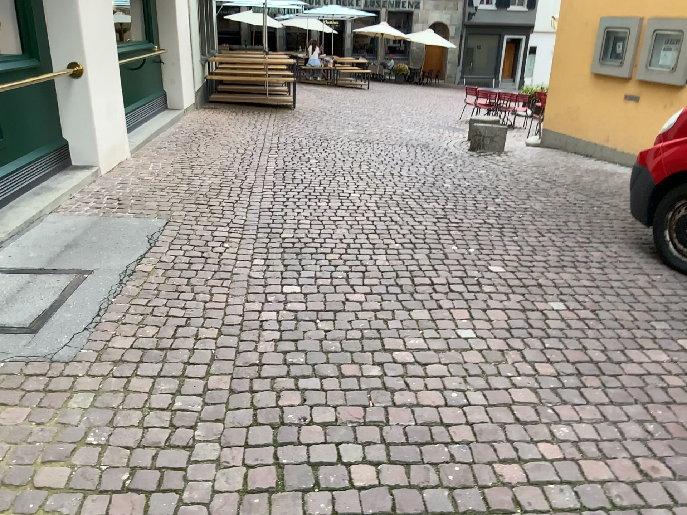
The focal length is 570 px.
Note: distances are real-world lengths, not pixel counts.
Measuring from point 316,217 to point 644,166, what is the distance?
2.52 meters

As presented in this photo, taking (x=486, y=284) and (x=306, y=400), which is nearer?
(x=306, y=400)

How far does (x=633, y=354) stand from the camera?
9.85 feet

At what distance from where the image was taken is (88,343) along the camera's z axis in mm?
2727

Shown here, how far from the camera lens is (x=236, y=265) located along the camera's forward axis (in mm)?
3779

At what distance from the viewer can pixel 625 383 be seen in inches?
107

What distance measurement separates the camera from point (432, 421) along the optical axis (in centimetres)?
234

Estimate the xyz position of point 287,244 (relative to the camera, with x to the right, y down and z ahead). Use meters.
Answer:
(-0.37, -0.10, 4.19)

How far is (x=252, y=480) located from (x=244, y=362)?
30.1 inches

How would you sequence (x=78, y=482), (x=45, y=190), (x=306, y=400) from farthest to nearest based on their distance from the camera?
(x=45, y=190) → (x=306, y=400) → (x=78, y=482)

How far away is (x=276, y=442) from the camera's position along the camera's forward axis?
2.18 metres

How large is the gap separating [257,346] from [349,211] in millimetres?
2301

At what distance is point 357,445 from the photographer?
2184mm

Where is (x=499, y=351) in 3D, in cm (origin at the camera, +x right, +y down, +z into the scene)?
(82, 48, 290)

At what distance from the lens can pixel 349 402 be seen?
2.43 metres

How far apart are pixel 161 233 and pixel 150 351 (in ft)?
5.51

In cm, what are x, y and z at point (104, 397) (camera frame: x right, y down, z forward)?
(-97, 58, 237)

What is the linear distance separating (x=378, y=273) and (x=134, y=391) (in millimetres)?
1813

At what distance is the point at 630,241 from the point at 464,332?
2360 millimetres

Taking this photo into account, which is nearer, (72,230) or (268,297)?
(268,297)

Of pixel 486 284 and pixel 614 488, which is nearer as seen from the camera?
pixel 614 488

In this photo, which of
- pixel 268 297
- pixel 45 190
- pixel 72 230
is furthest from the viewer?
pixel 45 190

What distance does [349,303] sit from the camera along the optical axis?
132 inches
